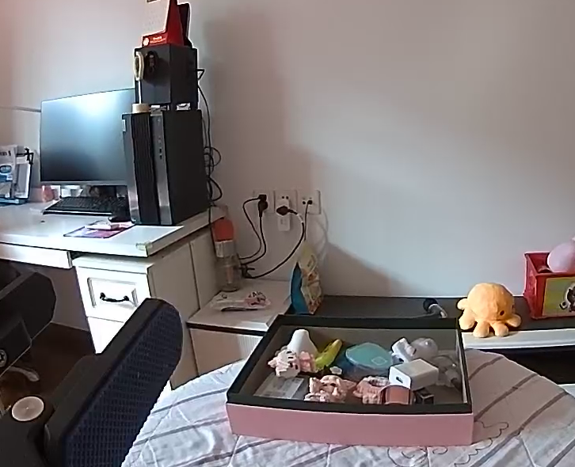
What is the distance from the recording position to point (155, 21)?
58.13 inches

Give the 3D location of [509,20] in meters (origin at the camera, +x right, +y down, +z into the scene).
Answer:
(0.714, -0.695, 1.366)

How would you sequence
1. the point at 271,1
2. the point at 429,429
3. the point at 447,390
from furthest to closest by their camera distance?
the point at 271,1, the point at 447,390, the point at 429,429

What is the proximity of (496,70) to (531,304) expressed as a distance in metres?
0.776

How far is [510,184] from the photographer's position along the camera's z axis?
58.43 inches

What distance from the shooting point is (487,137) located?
1475mm

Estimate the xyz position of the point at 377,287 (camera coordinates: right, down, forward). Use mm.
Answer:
(312, 194, 1701)

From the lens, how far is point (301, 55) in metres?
1.601

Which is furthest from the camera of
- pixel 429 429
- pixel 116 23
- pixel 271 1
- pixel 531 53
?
pixel 116 23

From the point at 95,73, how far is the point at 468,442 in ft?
6.377

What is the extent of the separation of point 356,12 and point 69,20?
129.6 cm

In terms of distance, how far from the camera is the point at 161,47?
1.463m

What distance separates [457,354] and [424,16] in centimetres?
120.9

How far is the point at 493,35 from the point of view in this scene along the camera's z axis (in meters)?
1.395

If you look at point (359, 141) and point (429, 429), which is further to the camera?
point (359, 141)

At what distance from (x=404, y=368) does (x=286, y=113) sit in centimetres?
124.1

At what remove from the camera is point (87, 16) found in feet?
6.050

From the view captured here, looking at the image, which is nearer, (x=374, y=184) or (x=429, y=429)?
(x=429, y=429)

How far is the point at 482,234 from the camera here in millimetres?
1548

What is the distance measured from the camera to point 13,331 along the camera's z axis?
0.122 m

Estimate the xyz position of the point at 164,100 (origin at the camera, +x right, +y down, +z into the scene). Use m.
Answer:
(-0.406, -0.412, 1.496)

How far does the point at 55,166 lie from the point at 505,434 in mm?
1873

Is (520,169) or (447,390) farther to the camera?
(520,169)
